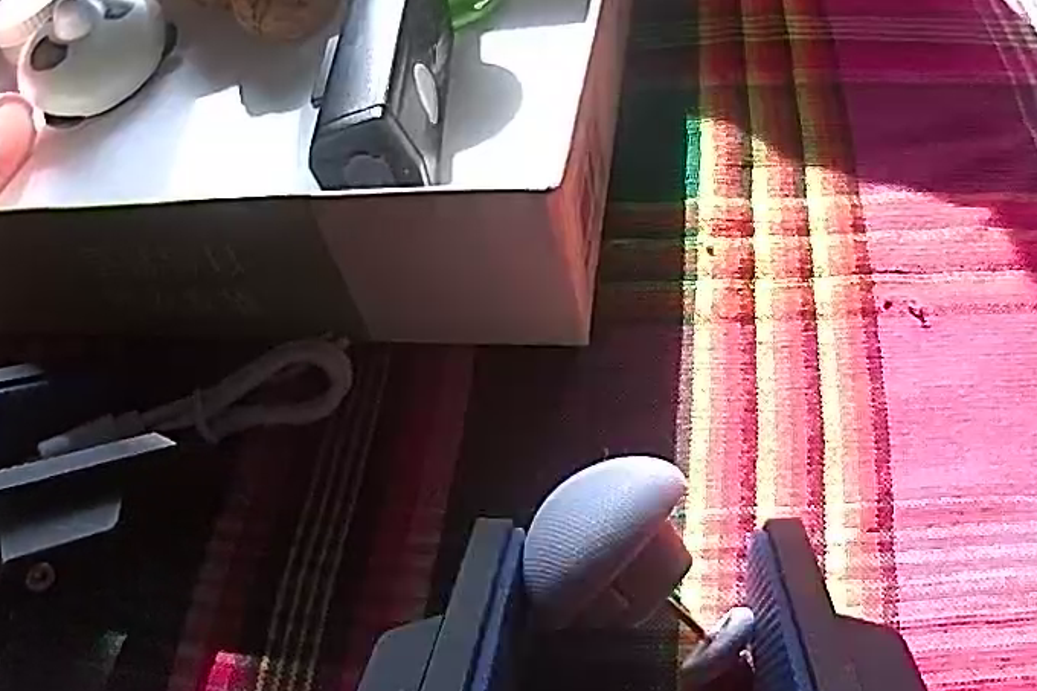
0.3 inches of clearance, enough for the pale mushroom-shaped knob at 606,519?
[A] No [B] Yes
A
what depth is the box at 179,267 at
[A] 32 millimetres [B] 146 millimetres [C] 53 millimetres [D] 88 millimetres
B
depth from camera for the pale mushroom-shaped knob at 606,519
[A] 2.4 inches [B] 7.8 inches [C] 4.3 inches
C
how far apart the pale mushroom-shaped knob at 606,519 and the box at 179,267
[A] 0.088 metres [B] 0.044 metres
A
